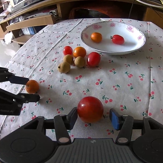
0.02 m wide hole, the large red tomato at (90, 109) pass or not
no
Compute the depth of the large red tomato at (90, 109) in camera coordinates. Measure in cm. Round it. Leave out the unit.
12
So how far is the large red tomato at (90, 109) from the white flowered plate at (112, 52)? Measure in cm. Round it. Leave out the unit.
14
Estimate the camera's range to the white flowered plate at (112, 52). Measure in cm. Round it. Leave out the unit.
20
